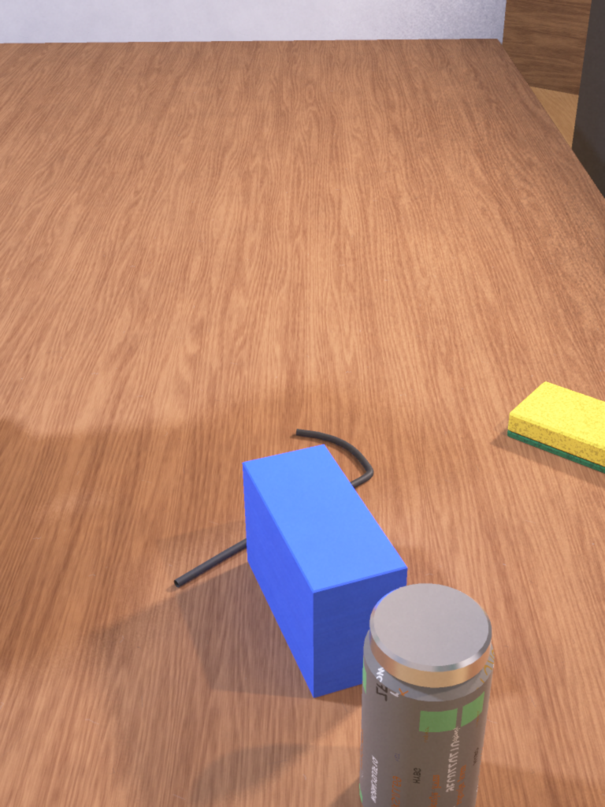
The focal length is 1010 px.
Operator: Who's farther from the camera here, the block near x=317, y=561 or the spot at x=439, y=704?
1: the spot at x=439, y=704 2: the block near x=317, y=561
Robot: 2
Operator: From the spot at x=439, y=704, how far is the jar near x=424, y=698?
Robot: 8 millimeters
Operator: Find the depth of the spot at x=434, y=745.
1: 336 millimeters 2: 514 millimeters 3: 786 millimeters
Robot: 2
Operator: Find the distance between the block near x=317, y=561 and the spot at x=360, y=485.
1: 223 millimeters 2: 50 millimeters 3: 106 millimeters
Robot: 1
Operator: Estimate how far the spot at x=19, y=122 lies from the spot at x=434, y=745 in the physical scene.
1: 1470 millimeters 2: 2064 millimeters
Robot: 1
